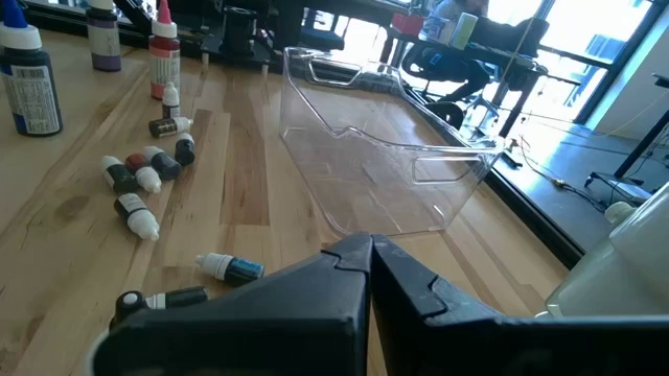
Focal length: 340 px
Q1. After rotating the frame by 180°, which direction from the red-capped bottle at (163, 42), left or right, would you look to find the blue-tipped bottle at (26, 71)? Return JSON.
A1. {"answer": "right"}

Q2. Would the red-capped bottle at (163, 42) survive a crop that discards the right half of the image? Return JSON.
A2. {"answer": "yes"}

Q3. Which side of the blue-tipped bottle at (26, 71) is its far side from the gripper, right or left, as the camera sees it? Return JSON.
A3. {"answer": "left"}

